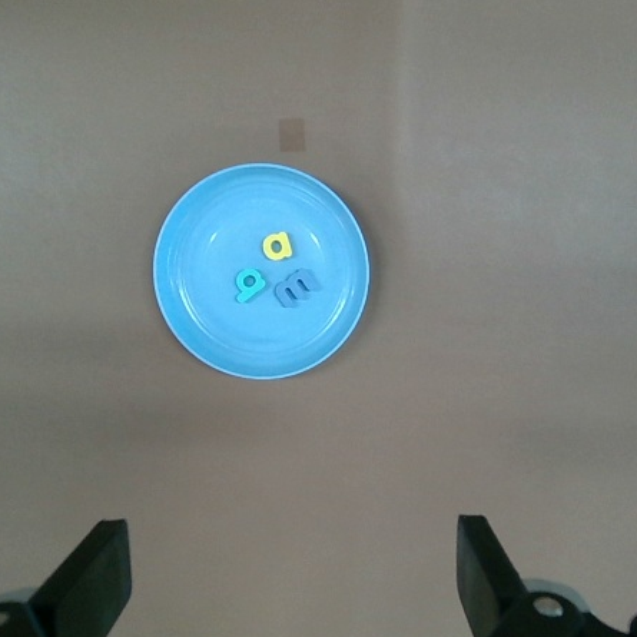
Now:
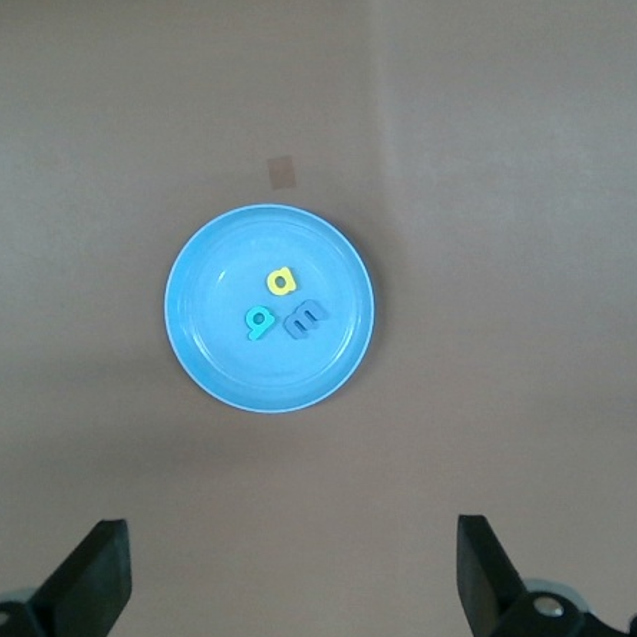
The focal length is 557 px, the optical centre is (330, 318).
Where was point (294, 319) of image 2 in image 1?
[285, 287]
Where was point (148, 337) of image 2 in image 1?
[132, 285]
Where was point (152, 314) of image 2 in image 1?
[139, 262]
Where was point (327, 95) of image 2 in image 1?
[348, 61]
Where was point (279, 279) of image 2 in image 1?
[276, 244]
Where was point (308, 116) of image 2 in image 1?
[327, 81]
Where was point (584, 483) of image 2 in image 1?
[552, 486]
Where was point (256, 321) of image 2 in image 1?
[247, 283]
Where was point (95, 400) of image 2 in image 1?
[68, 344]
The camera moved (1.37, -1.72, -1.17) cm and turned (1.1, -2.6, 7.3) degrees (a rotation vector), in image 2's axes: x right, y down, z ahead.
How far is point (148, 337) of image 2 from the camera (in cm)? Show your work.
Match in image 1: (132, 285)
Lens distortion: small
Corrected for the turn = (132, 285) rotated by (-1.1, 2.6, -7.3) degrees = (158, 320)
Disparity in y = 320 - 337 = -17 px
Pixels from centre = 320 - 318 = 2 px
Depth = (focal length * move down - pixels from centre * move ahead) / disparity = (557 * (-1.72) - 2 * (-1.17)) / (-17) = (-958.04 - (-2.34)) / (-17) = -955.7 / (-17) = 56.2 cm
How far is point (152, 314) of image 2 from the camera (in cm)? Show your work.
Match in image 1: (139, 262)
Lens distortion: small
Corrected for the turn = (139, 262) rotated by (-1.1, 2.6, -7.3) degrees = (162, 296)
Disparity in y = 296 - 314 = -18 px
Pixels from centre = 296 - 318 = -22 px
Depth = (focal length * move down - pixels from centre * move ahead) / disparity = (557 * (-1.72) - (-22) * (-1.17)) / (-18) = (-958.04 - 25.74) / (-18) = -983.78 / (-18) = 54.7 cm
